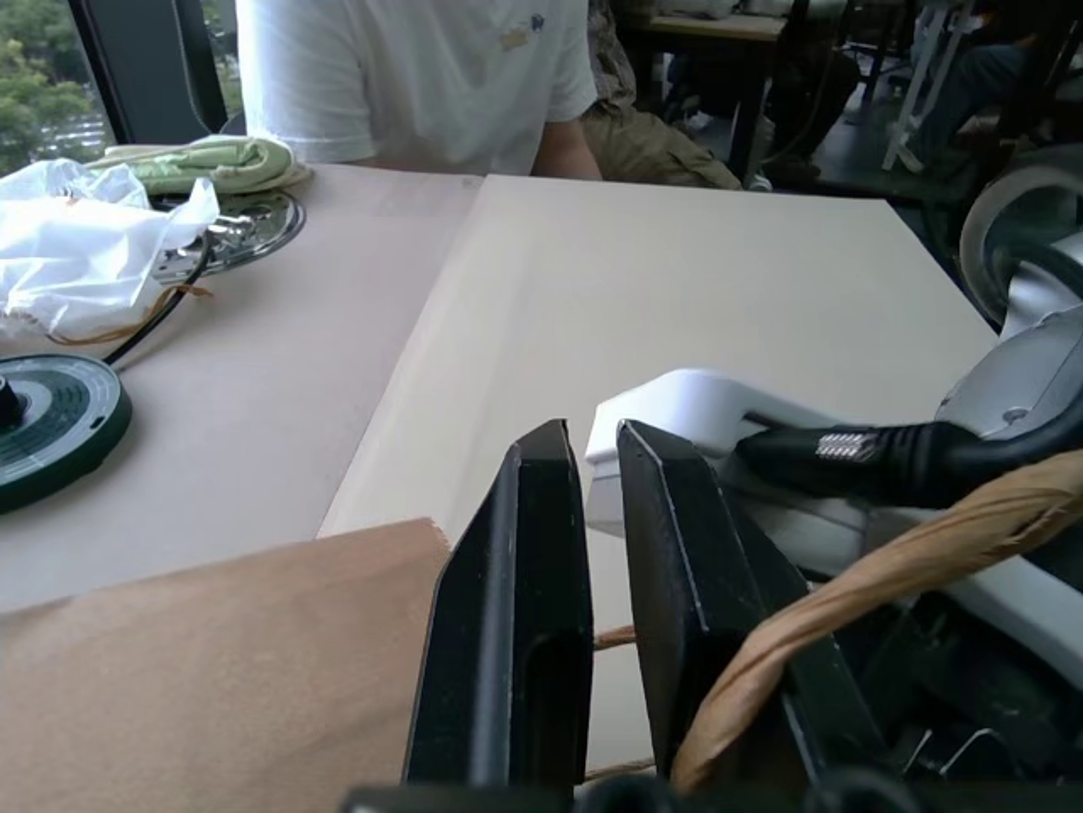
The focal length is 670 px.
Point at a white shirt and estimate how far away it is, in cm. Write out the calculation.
Location: (442, 85)
Opposite edges: (244, 87), (594, 87)
Size in pixels = 594 - 244 = 350 px
Actual size ≈ 41.9 cm
Distance from the camera = focal length × actual size / size in pixels = 670 × 41.9 / 350 = 80.2 cm
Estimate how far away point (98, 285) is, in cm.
39.4
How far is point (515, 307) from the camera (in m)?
0.454
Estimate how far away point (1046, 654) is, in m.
0.117
